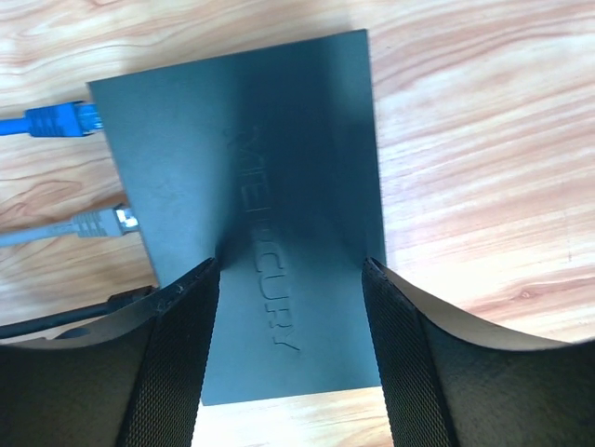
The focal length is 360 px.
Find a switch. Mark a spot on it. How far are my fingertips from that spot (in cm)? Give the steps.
Where the fingertips would meet: pixel (290, 271), depth ~ 14.9 cm
Switch: pixel (280, 140), depth ~ 13.1 cm
Forward = object depth - fingertip depth = 13.1 - 14.9 = -1.8 cm
Right of the fingertips ~ -0.4 cm
Down from the fingertips ~ -5.0 cm
Straight-line distance = sqrt(forward**2 + right**2 + down**2) = sqrt((-1.8)**2 + (-0.4)**2 + (-5.0)**2) = 5.3 cm
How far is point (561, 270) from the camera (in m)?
0.181
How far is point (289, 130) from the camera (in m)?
0.130
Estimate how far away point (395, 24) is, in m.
0.139
